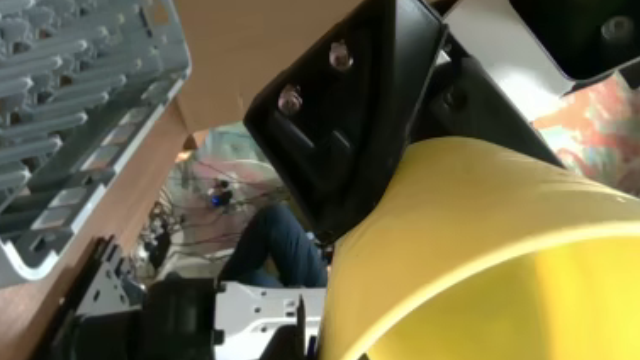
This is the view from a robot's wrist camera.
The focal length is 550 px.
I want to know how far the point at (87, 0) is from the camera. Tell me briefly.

Approximately 25.2 inches.

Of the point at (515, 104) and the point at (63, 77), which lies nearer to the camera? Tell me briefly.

the point at (515, 104)

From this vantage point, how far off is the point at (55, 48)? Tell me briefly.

Estimated at 20.9 inches.

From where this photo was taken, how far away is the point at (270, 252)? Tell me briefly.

Roughly 69.9 inches.

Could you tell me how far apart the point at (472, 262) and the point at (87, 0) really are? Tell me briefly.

It's about 26.8 inches.

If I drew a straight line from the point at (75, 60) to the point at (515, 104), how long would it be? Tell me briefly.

roughly 22.2 inches

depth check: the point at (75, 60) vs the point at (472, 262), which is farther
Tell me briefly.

My answer is the point at (75, 60).

